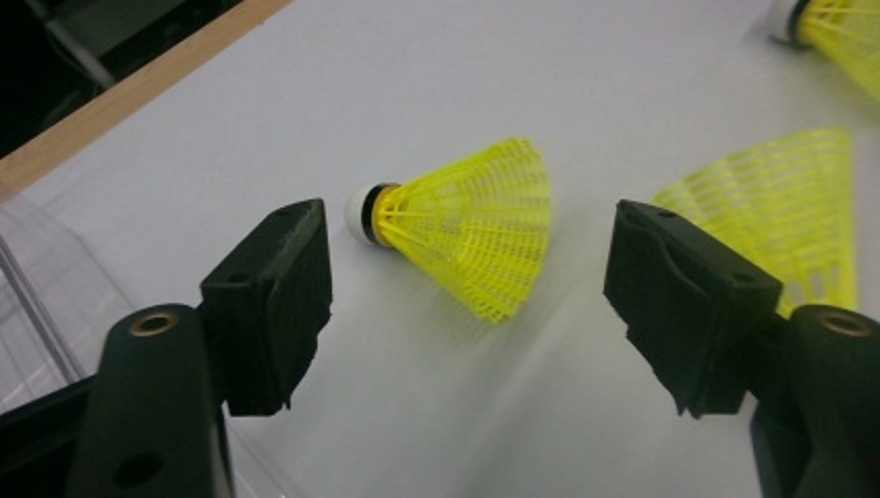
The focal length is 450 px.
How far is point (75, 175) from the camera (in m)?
0.277
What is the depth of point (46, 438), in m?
0.063
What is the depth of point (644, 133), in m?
0.211
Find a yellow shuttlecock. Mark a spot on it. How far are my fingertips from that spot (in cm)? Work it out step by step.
Where the fingertips would meet: pixel (480, 274), depth ≈ 11.2 cm
Yellow shuttlecock: pixel (463, 218), depth ≈ 17.0 cm
Forward = object depth - fingertip depth = 17.0 - 11.2 = 5.8 cm
Right of the fingertips ≈ -0.1 cm
Down from the fingertips ≈ -1.8 cm
Distance = √(forward² + right² + down²) = √(5.8² + (-0.1)² + (-1.8)²) = 6.1 cm
